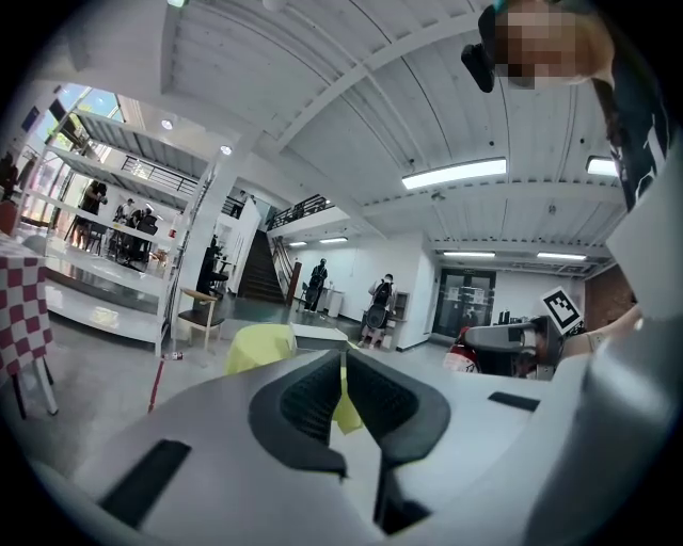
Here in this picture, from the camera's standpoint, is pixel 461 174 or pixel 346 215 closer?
pixel 461 174

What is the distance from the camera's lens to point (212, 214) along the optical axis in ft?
5.022

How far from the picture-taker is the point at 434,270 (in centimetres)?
448.8

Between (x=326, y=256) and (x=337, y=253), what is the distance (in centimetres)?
51.4

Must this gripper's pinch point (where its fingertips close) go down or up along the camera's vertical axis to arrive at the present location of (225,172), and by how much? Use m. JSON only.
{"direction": "up", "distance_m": 1.285}

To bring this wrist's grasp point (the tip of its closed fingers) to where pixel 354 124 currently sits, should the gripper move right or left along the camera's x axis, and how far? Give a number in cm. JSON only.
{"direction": "right", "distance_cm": 14.3}

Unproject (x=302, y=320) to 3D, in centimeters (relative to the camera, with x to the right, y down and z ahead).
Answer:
(-76.7, 95.6, 303.4)

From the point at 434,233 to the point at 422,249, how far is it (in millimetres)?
533

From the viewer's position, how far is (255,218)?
11.981ft

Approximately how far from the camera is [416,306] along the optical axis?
11.739ft

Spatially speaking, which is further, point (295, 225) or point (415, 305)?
point (295, 225)

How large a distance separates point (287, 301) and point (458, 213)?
447.2 centimetres

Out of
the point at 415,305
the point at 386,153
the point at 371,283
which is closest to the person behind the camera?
the point at 386,153

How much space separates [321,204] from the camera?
4.955 meters

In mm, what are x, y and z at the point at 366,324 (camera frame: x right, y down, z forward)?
(502, 1076, 3154)

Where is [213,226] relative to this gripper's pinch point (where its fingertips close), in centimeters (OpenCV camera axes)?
(-150.4, -58.4, 145.4)

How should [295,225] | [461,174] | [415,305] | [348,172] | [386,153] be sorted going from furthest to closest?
[295,225] > [415,305] > [348,172] > [386,153] > [461,174]

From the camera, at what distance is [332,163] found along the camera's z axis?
2.223m

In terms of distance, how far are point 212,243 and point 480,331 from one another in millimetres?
3808

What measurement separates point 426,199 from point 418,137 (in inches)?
42.82

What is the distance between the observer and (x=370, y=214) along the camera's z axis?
10.084 ft

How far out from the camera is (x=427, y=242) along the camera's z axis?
12.509 feet

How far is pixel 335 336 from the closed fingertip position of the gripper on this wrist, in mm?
634

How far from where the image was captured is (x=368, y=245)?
4.469 m

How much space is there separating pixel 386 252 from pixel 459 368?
407.5 centimetres

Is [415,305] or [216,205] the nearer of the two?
[216,205]

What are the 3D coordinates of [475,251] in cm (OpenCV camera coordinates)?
(303.6, -47.0, 304.0)
